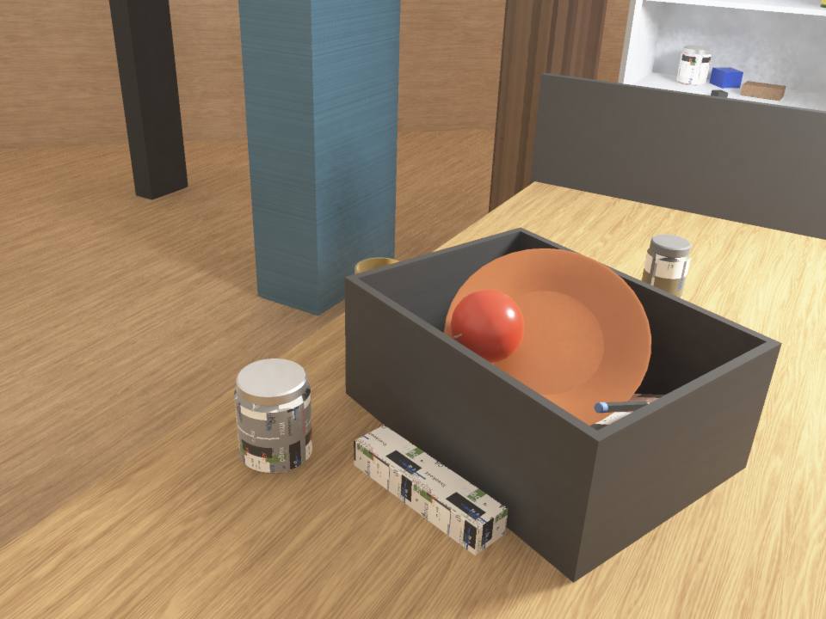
Which is the more distant of the pencil at x=619, y=407 and the spot at pixel x=319, y=251? Answer: the spot at pixel x=319, y=251
How far back from the jar at x=274, y=415 is the spot at pixel x=441, y=267 along the optical axis? Answer: 7.7 inches
Check whether the distance from the camera to the plate at x=570, y=327 is below 20 inches. (Y/N) Answer: N
Say which is more distant from the camera: the spot at pixel x=102, y=464 or the spot at pixel x=227, y=416. Answer: the spot at pixel x=102, y=464
How much farther away does the spot at pixel x=364, y=253 sit than the spot at pixel x=721, y=265? Answer: 47.2 inches
Say the depth of the box at x=431, y=489. Answer: 32.2 inches
Distance of the box at x=431, y=489 relative to the jar at x=274, y=415? Answer: 7.3 inches
